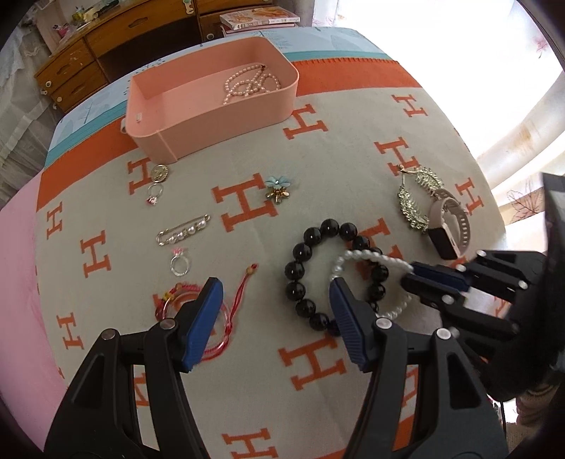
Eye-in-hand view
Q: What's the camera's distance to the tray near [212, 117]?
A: 16.9 centimeters.
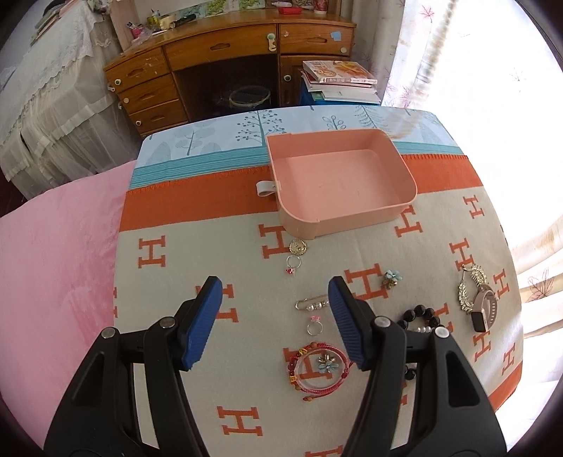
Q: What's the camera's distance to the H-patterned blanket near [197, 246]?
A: 25.9 centimeters.
